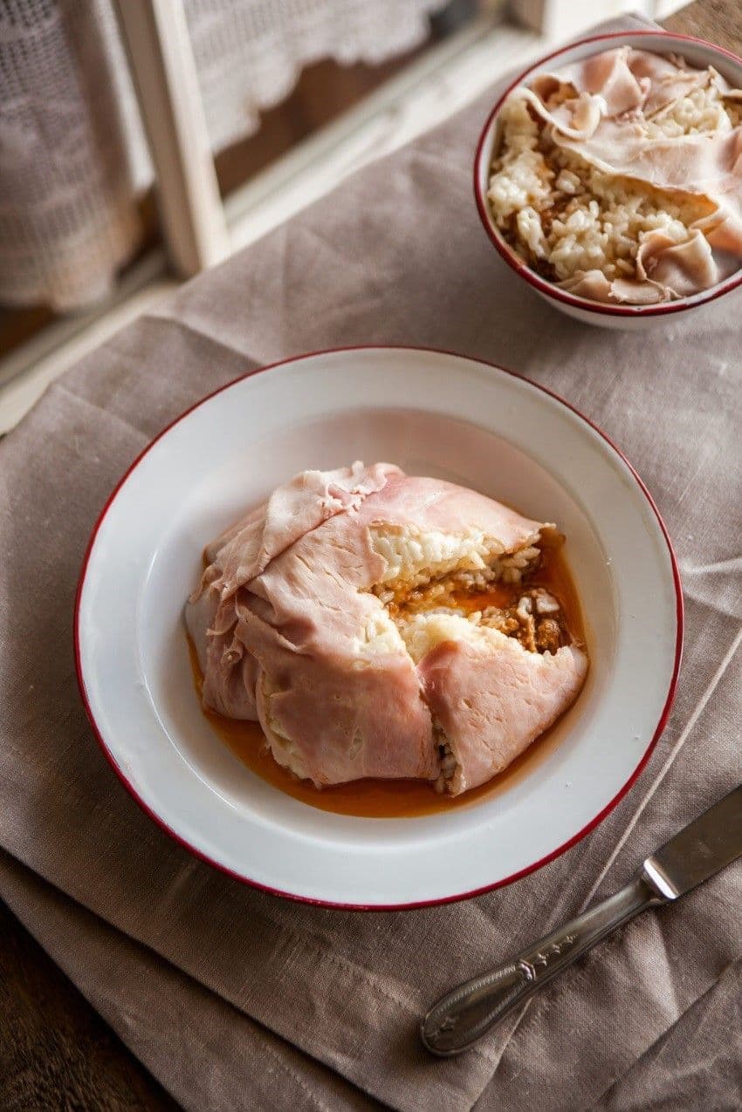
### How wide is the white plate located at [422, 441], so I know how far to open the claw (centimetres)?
24.3 centimetres

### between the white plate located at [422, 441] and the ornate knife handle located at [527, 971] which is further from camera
the white plate

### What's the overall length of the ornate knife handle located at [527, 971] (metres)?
0.104 metres

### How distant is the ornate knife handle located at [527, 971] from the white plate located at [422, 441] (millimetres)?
229 millimetres

